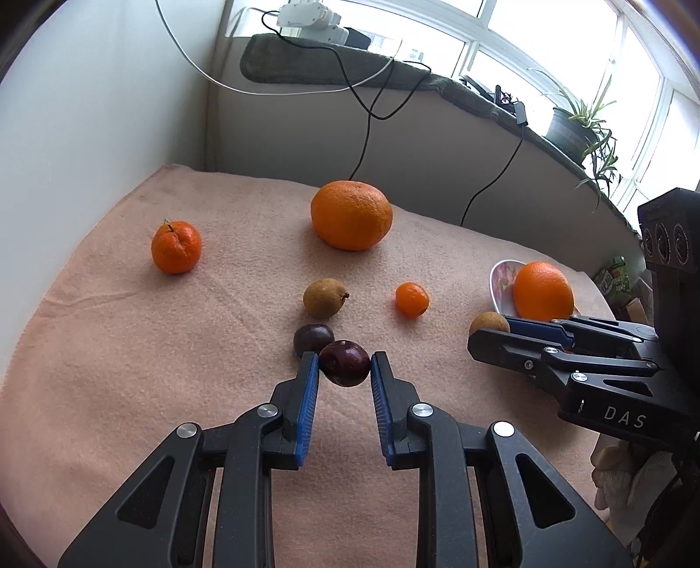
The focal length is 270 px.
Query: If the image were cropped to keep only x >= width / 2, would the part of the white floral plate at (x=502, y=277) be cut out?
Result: No.
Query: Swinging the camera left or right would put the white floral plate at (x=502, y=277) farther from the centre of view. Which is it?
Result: Left.
